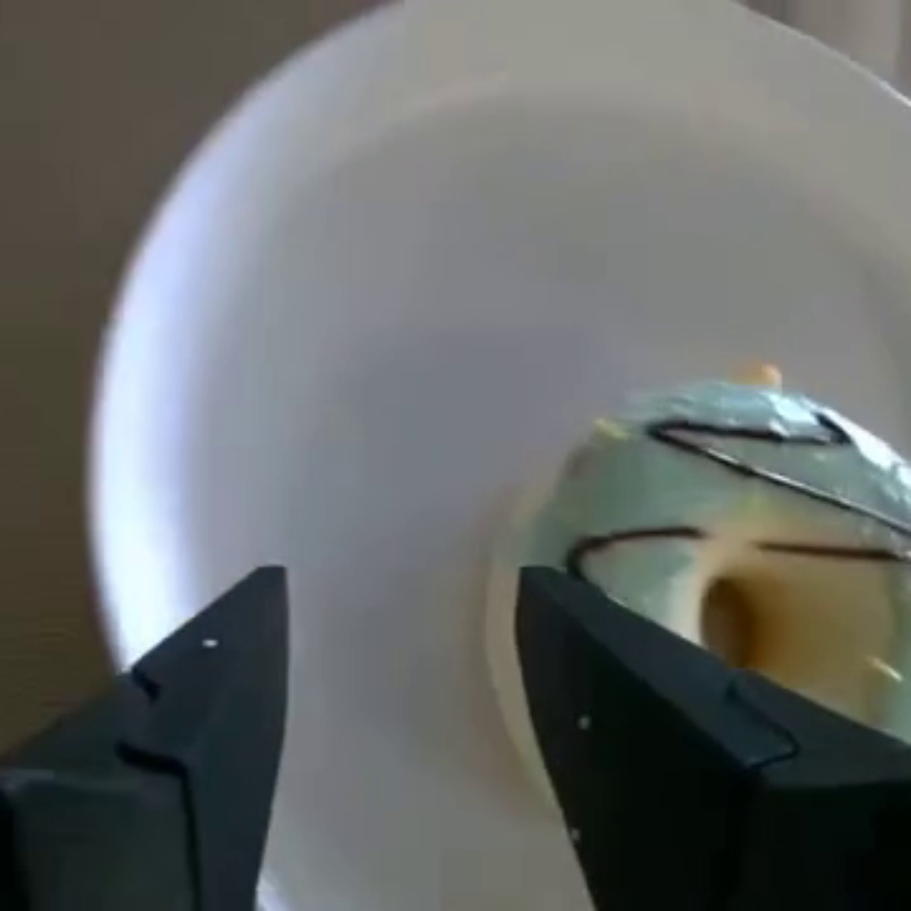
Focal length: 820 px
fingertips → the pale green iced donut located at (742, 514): 52 mm
